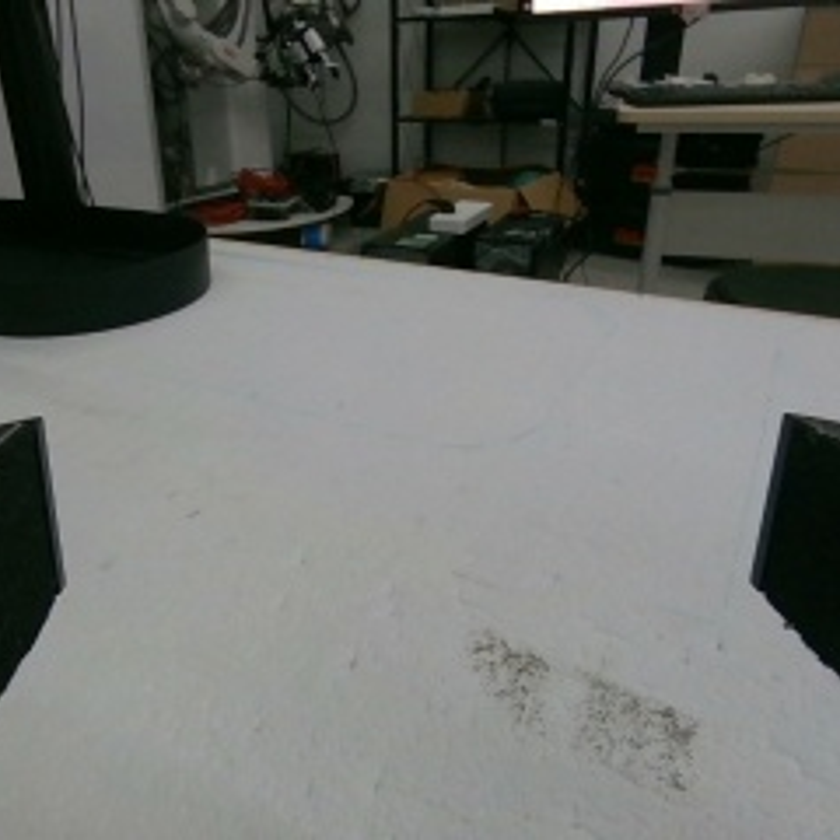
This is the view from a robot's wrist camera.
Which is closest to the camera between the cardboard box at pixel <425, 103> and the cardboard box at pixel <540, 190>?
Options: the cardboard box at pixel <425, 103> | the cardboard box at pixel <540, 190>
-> the cardboard box at pixel <540, 190>
